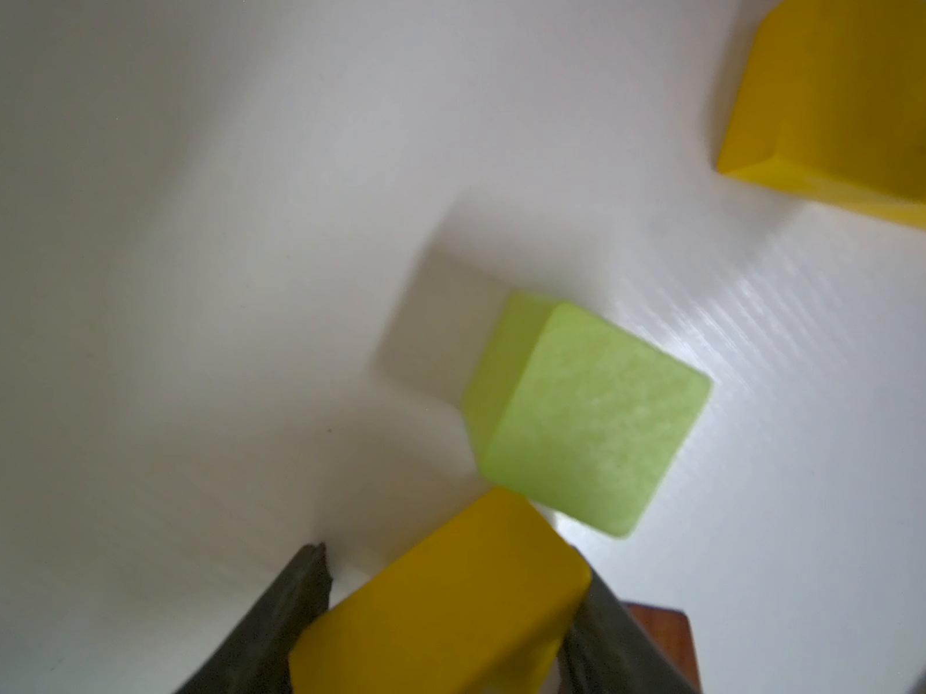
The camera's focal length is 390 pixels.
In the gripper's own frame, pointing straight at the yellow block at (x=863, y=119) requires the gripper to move up.
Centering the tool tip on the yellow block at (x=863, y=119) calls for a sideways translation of 7.0 cm to the right.
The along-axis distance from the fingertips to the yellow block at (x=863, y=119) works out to 1.0 cm.
